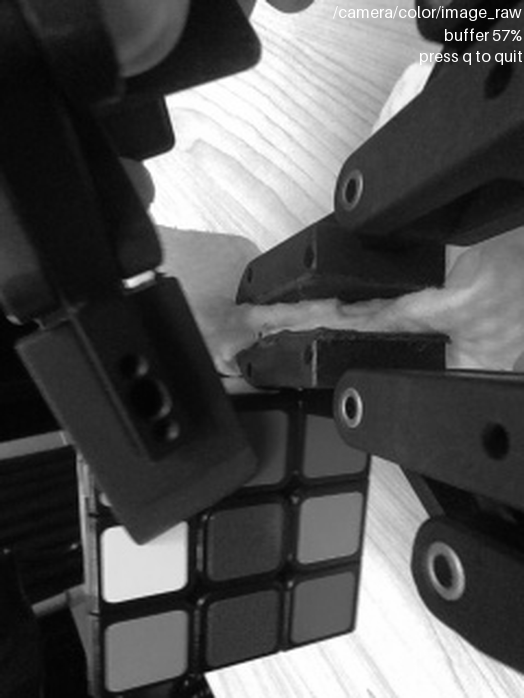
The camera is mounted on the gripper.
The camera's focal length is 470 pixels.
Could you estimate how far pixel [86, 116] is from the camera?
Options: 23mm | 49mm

49mm

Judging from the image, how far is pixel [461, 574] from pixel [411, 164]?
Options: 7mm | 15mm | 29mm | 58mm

58mm

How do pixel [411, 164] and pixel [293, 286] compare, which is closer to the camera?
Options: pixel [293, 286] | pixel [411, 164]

pixel [411, 164]

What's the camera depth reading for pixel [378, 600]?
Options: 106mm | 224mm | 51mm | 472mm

224mm

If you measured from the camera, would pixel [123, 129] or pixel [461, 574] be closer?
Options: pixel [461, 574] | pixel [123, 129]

pixel [461, 574]

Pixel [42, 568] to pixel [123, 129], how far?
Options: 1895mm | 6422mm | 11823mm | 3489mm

1895mm

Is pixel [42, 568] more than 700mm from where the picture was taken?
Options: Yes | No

Yes

